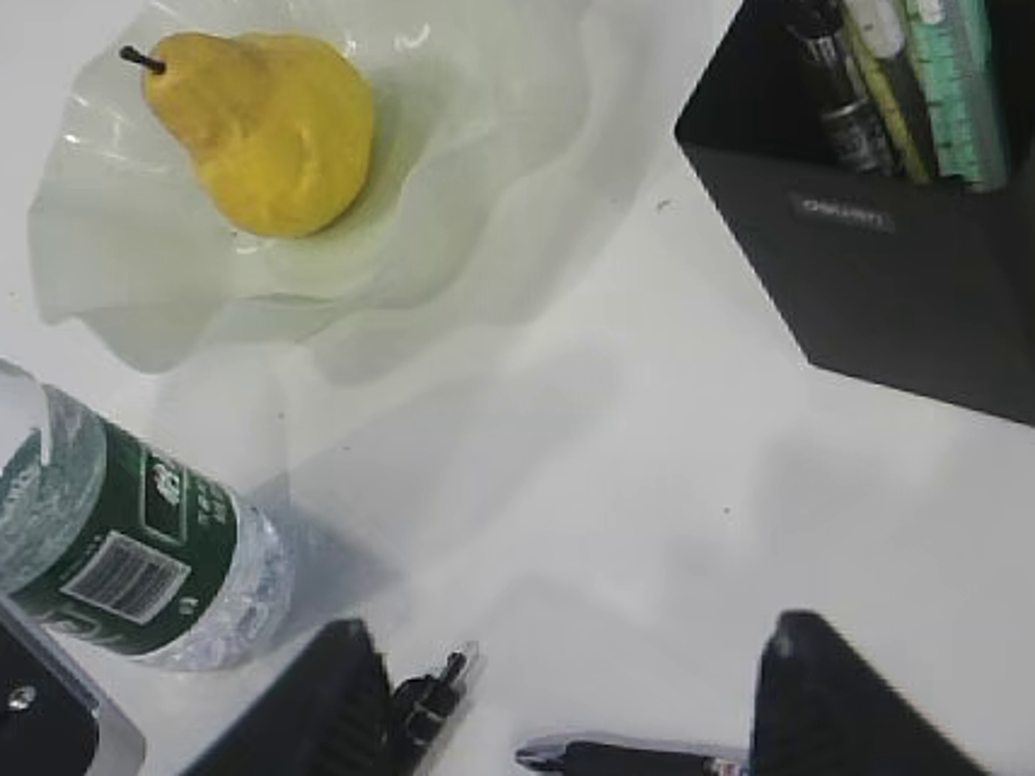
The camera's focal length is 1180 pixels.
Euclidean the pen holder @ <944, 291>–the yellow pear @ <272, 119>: 25.4 cm
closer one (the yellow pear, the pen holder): The pen holder
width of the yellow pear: 6.6 cm
